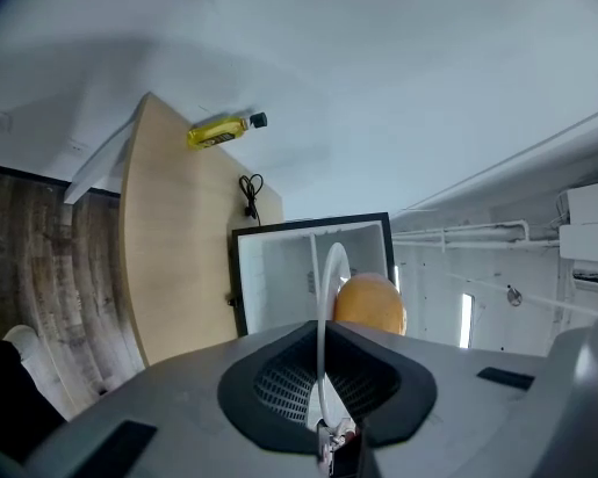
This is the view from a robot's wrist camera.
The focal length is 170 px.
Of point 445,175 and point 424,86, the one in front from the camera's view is point 424,86.
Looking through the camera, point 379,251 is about 440 mm away.
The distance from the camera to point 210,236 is 440 mm.
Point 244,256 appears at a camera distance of 497 mm.
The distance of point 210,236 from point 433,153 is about 894 mm.
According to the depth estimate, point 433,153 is 581 mm from the camera.
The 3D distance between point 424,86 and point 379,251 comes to 429 mm.
